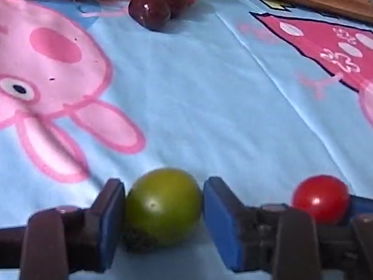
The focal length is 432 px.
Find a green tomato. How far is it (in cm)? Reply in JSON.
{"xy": [162, 205], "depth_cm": 14.1}
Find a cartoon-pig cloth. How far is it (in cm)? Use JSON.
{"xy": [217, 85], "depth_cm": 27.2}
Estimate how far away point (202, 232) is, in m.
0.170
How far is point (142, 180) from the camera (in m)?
0.149
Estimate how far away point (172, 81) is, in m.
0.260
